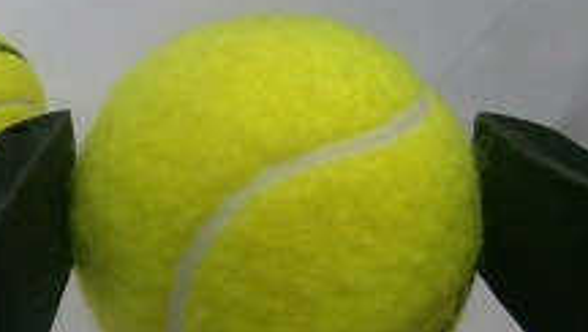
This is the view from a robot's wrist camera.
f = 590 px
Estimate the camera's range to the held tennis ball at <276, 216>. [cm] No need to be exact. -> 8 centimeters
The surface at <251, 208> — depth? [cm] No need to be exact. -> 8 centimeters
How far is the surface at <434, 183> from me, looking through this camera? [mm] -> 88 millimeters
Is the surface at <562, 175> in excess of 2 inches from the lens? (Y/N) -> Y
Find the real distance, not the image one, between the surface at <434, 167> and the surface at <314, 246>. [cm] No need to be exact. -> 2 centimeters
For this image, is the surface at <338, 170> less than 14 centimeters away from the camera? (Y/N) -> Y
